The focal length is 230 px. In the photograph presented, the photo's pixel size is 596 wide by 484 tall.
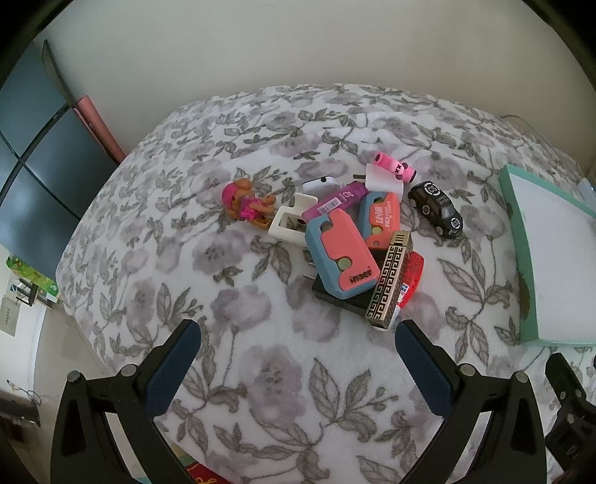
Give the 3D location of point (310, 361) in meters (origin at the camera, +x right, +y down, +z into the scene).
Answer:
(0.012, 0.089, 0.178)

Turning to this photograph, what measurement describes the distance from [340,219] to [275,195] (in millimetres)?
121

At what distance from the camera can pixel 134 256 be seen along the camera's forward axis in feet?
0.937

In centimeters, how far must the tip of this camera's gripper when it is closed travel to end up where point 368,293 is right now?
6.6

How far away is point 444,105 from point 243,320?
0.517m

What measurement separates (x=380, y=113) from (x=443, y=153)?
0.425 ft

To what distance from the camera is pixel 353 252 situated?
164 millimetres

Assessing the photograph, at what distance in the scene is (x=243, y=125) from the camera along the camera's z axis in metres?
0.391

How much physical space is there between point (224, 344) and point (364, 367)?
0.128 m

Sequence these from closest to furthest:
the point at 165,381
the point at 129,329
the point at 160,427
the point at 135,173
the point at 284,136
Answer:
the point at 165,381, the point at 160,427, the point at 129,329, the point at 284,136, the point at 135,173

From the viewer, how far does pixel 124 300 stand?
9.91 inches

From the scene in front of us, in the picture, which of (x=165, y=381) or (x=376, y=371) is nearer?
(x=165, y=381)

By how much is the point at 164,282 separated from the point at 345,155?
0.944 ft

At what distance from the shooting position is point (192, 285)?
0.781 ft

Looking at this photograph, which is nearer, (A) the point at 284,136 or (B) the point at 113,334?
(B) the point at 113,334

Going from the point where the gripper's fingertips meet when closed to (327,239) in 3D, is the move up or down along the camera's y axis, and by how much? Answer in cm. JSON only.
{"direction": "up", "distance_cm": 4.8}

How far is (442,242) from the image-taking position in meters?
0.201

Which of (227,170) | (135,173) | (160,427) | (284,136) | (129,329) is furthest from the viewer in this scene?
(135,173)

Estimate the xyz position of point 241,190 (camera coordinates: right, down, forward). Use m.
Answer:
(-0.063, -0.075, 0.248)

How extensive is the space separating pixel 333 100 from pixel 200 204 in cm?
32.1

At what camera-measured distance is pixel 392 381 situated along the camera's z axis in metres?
0.155

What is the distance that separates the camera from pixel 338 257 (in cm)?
16.6

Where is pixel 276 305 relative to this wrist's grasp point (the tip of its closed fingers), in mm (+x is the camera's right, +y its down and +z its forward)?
(-19, 11, 78)

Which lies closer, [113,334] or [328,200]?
[328,200]

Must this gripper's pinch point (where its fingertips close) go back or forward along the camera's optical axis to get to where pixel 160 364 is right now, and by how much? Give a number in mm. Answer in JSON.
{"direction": "back", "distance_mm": 63}

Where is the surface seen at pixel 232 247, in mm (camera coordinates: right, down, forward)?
(-72, -10, 250)

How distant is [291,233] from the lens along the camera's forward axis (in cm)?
20.7
